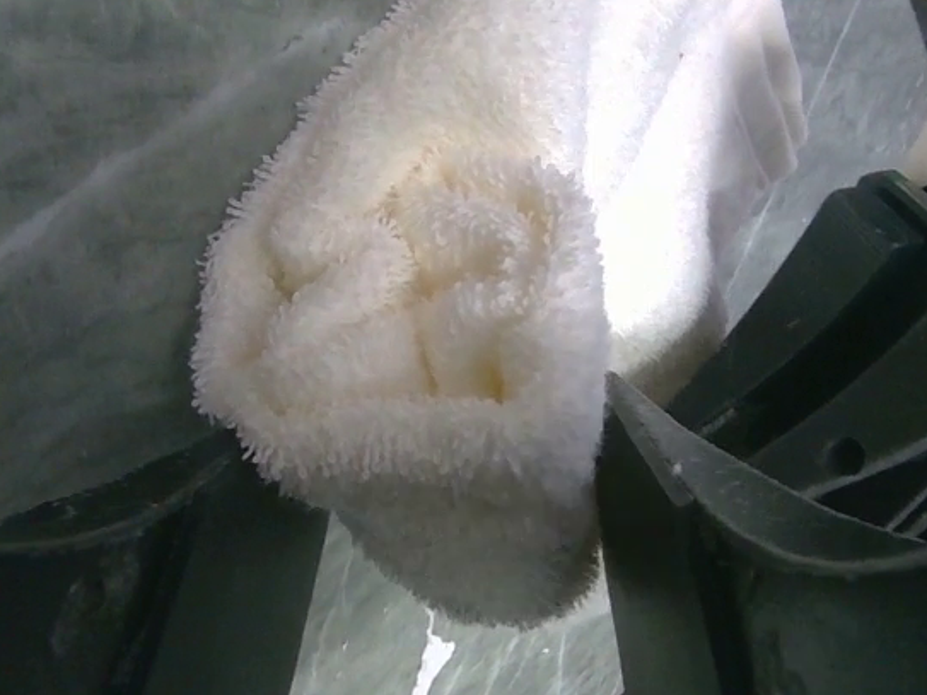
Input: What is the separation between the fingertips and the white towel at pixel (x=470, y=250) in centimetres? Reply in plain English.
Output: Distance from the fingertips to the white towel at pixel (x=470, y=250): 4.5 cm.
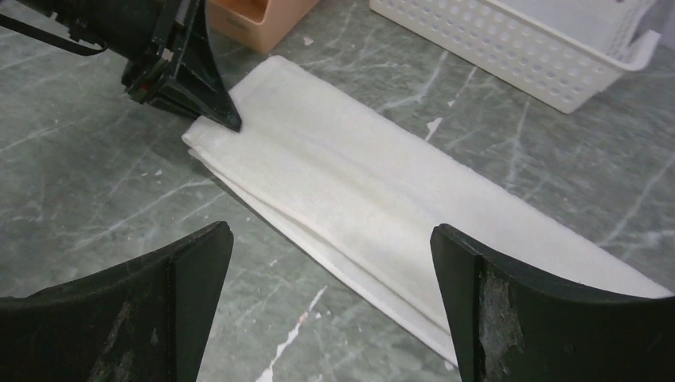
Input: What is the separation between the fingertips and the white basket at pixel (x=561, y=71) in centimetres? Reply in plain English.
Output: Distance from the fingertips to the white basket at pixel (x=561, y=71): 32.5 cm.
